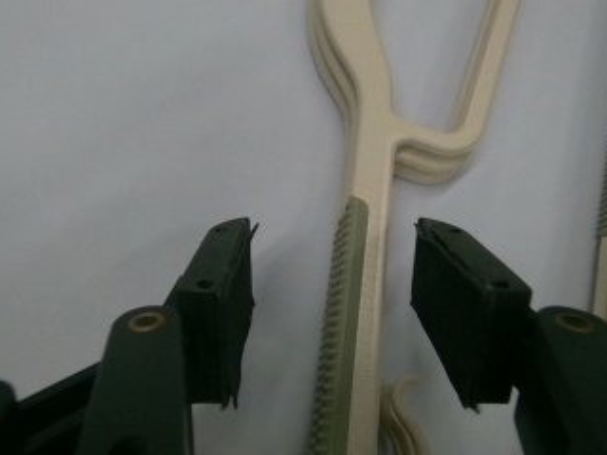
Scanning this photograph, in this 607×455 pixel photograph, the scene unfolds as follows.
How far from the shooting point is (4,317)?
0.370ft

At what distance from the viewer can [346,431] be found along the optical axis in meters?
0.097

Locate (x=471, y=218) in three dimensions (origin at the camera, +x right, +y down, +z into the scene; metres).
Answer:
(0.052, -0.003, 0.128)

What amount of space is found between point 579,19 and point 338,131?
107 mm

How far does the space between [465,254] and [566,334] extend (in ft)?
0.068

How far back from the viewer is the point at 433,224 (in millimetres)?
90

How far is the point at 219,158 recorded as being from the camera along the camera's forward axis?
0.437 feet

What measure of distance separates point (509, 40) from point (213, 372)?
0.157 m

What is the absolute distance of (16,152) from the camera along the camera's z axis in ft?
0.433

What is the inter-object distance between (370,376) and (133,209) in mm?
85

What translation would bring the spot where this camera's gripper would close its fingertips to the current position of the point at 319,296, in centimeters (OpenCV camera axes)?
(-0.1, 1.2, 0.4)

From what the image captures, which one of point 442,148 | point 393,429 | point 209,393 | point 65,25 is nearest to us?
point 209,393

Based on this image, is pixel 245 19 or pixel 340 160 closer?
pixel 340 160

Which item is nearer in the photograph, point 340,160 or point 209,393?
point 209,393

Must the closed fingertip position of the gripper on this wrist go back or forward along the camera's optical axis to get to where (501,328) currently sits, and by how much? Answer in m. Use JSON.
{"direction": "back", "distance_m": 0.045}

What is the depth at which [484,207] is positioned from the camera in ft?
0.426

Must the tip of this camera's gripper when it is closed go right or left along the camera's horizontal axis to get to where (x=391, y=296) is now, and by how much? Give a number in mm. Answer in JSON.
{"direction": "right", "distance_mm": 19}

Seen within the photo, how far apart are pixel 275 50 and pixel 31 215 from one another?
0.100 meters

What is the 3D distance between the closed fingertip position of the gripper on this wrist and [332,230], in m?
0.014

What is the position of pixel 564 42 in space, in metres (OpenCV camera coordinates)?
(0.097, -0.069, 0.155)

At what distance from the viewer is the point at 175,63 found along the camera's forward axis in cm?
14.7

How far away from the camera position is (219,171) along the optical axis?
13.2 cm

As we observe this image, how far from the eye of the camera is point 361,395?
101mm

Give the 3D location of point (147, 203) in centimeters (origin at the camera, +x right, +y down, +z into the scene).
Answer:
(-4.9, -0.7, 12.7)

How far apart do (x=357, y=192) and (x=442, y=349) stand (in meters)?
0.051

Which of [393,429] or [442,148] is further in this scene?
[442,148]

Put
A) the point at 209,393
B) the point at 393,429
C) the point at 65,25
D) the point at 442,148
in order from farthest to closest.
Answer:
the point at 65,25
the point at 442,148
the point at 393,429
the point at 209,393
